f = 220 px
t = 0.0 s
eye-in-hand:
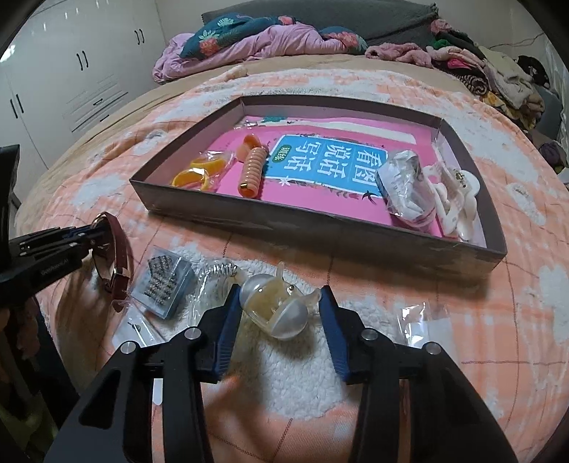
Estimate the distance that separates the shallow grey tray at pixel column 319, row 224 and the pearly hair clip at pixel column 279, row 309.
2.0 inches.
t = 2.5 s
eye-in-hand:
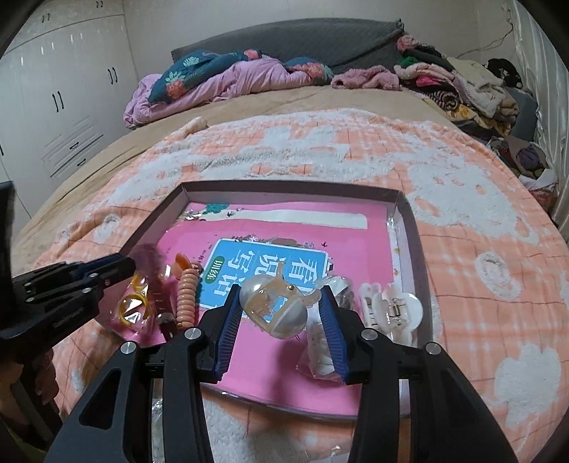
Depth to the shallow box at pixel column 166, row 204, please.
11.0 inches.
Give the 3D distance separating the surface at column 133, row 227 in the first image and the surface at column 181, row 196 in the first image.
3.4 inches.
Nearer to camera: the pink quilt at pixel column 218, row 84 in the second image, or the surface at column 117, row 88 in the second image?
The pink quilt at pixel column 218, row 84 in the second image.
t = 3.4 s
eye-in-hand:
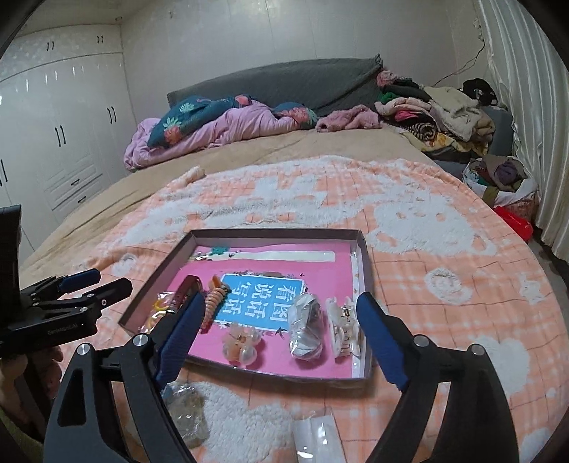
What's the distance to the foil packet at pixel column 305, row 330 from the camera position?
8.2 inches.
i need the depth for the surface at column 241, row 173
29.7 inches.
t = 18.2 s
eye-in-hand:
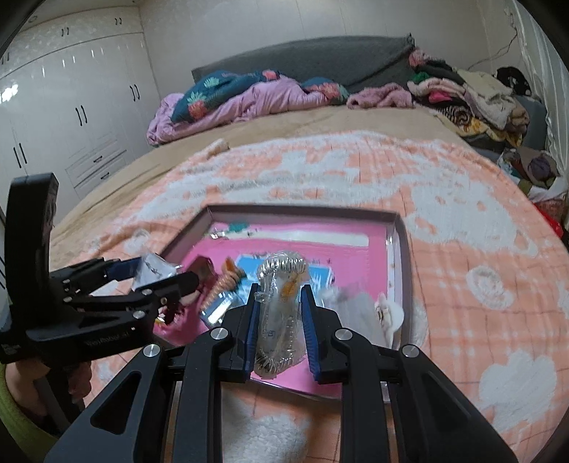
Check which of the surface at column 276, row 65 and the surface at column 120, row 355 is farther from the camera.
The surface at column 276, row 65.
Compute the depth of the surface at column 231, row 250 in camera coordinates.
12.3 inches.
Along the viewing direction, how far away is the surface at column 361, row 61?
54.5 inches.
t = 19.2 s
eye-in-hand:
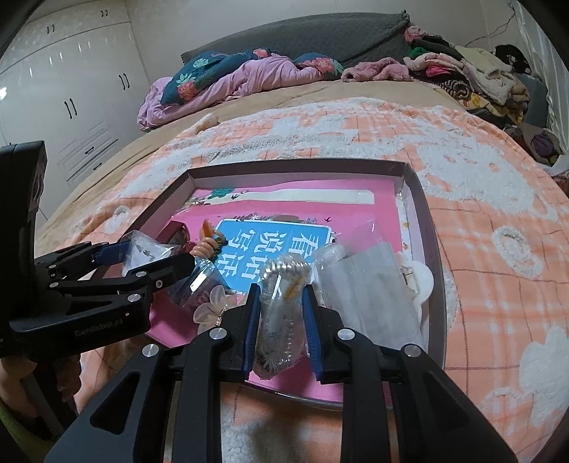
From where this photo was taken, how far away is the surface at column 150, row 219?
9.9 inches.
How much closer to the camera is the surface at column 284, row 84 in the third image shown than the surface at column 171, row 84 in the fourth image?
14.7 inches.
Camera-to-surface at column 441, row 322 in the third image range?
8.0 inches.
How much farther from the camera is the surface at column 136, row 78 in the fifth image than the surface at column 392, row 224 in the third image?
55.2 inches.
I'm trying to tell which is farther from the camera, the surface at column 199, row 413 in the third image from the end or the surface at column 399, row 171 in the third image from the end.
The surface at column 399, row 171 in the third image from the end.
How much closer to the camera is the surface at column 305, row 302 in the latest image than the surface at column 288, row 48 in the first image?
36.8 inches.
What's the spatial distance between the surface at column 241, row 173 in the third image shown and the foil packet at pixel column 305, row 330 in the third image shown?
25.5 inches.
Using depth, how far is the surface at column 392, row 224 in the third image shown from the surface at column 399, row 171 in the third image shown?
11.9 inches.
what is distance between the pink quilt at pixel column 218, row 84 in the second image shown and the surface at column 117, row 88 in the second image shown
68.0 inches.
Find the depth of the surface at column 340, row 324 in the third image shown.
7.9 inches.
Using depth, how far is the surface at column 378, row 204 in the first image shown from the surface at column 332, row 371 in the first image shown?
5.0 inches.
